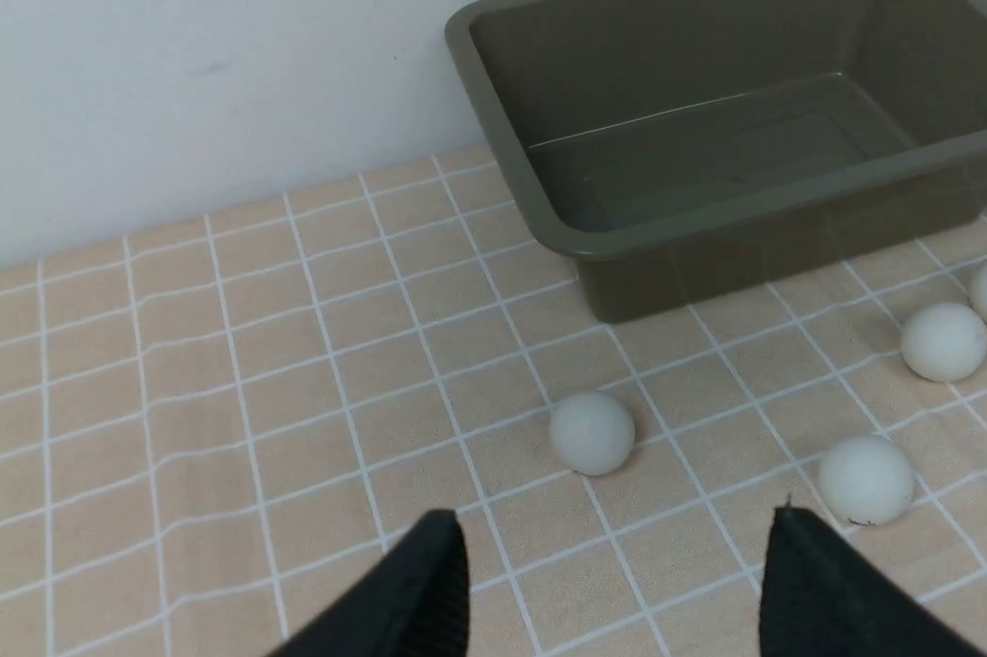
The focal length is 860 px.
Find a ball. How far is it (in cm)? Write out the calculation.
Location: (590, 418)
Edges: (549, 434), (634, 434)
Span in pixels = 634 - 549 = 85 px
True span ~ 3.9 cm
Depth = focal length * true span / span in pixels = 860 * 3.9 / 85 = 39.5 cm
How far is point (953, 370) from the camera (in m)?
0.419
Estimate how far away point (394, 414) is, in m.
0.436
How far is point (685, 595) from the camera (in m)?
0.371
